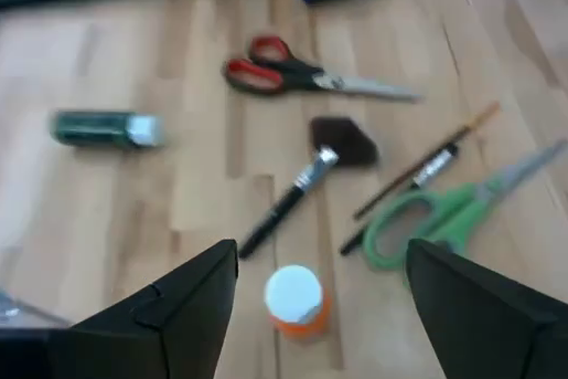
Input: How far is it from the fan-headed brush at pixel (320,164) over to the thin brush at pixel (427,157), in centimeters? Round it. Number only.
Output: 9
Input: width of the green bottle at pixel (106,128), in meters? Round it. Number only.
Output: 0.03
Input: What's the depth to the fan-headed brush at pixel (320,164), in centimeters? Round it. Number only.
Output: 30
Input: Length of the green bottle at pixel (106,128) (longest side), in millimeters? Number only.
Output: 99
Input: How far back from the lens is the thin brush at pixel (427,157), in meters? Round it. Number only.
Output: 0.29
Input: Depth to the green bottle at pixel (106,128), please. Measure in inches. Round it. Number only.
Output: 12
